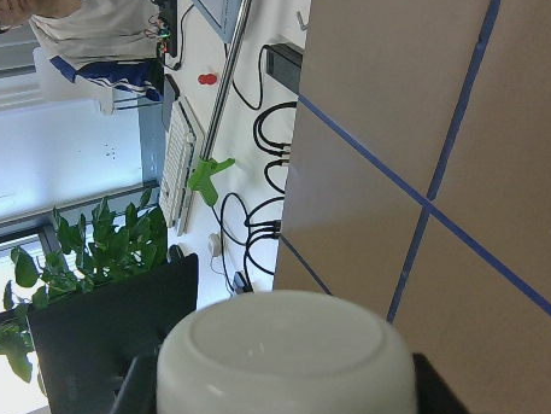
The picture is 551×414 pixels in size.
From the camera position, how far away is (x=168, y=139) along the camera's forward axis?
4.526ft

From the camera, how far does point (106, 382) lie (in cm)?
114.6

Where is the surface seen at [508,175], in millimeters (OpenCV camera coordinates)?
(191, -26, 474)

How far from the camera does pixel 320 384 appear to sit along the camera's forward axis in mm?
114

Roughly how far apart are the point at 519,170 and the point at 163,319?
80.8 centimetres

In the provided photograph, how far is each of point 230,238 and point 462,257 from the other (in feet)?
2.433

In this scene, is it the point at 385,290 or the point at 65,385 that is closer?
the point at 385,290

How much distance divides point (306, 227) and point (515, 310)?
332mm

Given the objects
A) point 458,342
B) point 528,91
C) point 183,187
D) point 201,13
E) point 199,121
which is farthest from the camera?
point 183,187

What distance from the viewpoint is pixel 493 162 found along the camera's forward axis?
1.582ft

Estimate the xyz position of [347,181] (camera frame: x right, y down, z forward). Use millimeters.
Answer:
(85, -30, 673)

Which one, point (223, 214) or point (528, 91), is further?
point (223, 214)

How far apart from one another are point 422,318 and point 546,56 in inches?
12.33

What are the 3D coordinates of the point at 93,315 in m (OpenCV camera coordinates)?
(-0.323, 0.193, 0.988)

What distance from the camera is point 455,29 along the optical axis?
476mm

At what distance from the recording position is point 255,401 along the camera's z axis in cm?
11.1

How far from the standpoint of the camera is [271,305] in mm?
144

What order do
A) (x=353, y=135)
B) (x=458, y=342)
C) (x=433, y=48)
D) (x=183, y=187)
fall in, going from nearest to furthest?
(x=433, y=48)
(x=458, y=342)
(x=353, y=135)
(x=183, y=187)

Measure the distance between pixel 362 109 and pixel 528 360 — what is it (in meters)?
0.289

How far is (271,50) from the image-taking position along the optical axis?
0.837 m

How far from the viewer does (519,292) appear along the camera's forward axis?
499 millimetres

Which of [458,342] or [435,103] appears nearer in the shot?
[435,103]

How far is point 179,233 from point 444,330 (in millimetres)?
1055
